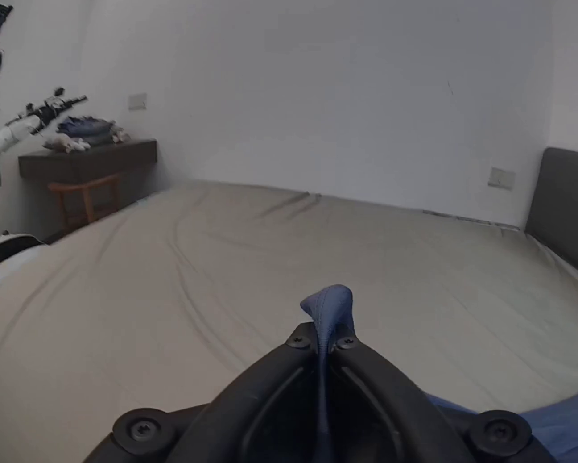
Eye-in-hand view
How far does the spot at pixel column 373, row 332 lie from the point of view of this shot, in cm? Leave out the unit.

46.0

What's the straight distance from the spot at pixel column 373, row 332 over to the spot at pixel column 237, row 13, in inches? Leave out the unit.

59.5

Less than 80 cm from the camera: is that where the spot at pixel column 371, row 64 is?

no

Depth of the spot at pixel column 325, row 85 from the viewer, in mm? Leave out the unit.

1069

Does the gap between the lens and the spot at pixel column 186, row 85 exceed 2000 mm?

no

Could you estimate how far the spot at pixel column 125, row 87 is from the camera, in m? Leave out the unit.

1.285

